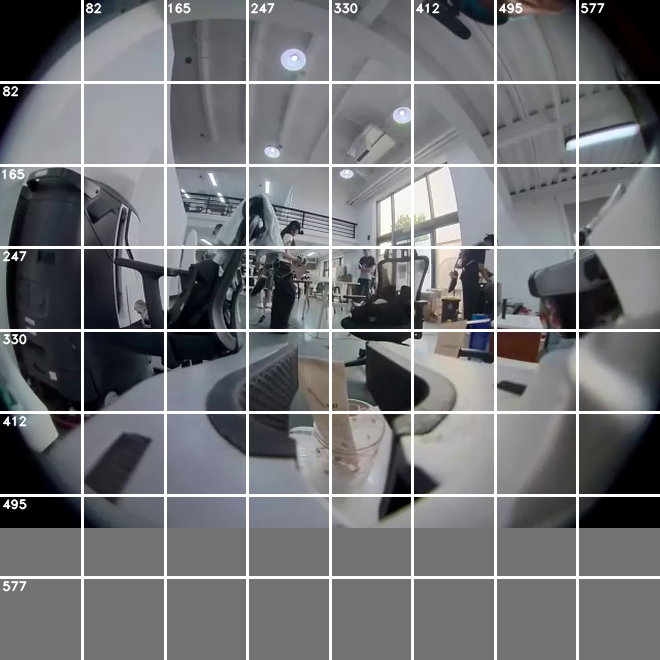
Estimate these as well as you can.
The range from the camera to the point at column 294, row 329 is 2.2 m.
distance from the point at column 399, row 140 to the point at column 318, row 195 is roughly 3.5 m
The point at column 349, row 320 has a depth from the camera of 1.1 m.
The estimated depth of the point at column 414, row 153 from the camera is 3.6 m.
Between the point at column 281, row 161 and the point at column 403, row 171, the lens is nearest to the point at column 403, row 171.
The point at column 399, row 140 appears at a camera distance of 3.9 m.
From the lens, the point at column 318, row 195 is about 6.0 m away.
